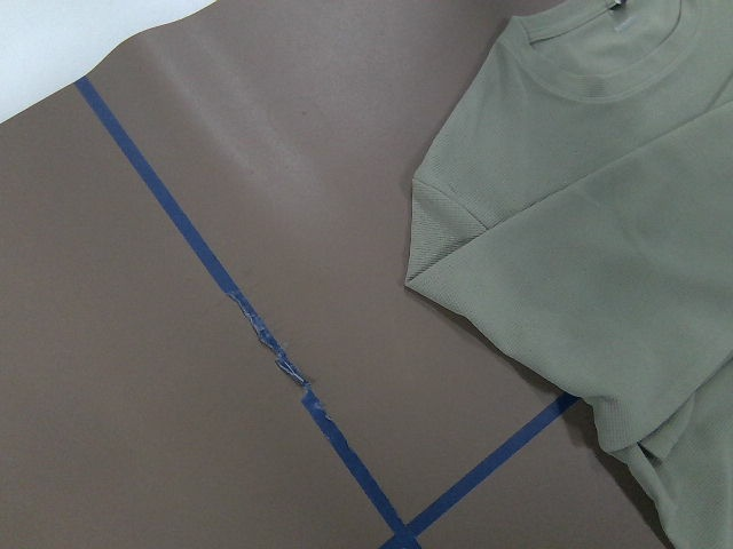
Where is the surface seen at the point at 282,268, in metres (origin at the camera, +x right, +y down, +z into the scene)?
(-0.061, -0.007, 0.381)

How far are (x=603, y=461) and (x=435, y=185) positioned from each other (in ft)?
0.76

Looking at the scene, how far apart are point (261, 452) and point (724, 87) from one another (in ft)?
1.53

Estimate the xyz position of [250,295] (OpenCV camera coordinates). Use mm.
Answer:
(-82, 13, 375)

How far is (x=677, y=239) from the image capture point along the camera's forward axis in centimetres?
40.9

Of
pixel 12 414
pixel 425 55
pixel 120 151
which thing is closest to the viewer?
pixel 12 414

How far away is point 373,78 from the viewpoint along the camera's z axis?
1.366 ft

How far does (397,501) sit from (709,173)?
1.144 feet

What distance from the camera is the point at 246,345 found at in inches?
14.48

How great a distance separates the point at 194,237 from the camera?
0.38m

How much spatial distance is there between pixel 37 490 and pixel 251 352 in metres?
0.16

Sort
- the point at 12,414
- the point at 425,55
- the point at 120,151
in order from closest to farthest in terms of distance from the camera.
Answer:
the point at 12,414 < the point at 120,151 < the point at 425,55

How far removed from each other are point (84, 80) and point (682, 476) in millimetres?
519

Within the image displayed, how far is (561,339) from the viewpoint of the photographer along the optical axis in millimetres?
385

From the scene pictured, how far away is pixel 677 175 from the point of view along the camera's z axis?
1.375 ft

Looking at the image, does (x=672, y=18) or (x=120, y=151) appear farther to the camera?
(x=672, y=18)

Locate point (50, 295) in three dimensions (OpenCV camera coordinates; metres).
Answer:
(-0.216, 0.012, 0.364)

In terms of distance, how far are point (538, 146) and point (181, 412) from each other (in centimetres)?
32.7

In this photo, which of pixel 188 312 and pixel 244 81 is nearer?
pixel 188 312

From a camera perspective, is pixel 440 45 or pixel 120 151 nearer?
pixel 120 151

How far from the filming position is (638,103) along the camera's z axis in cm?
43.1

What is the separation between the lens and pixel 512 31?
1.419ft

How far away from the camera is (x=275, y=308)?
0.38 m
